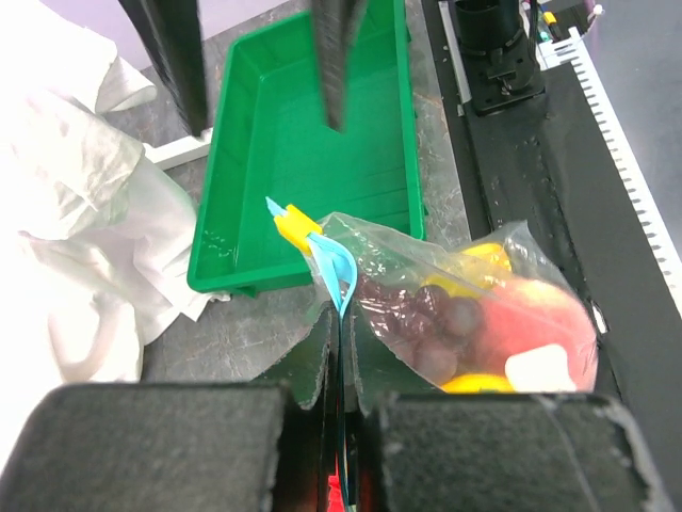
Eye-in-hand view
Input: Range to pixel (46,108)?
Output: 27 centimetres.
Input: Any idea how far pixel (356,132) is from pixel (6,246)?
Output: 36 centimetres.
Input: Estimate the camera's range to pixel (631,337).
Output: 31 centimetres.
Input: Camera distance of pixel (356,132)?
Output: 50 centimetres.
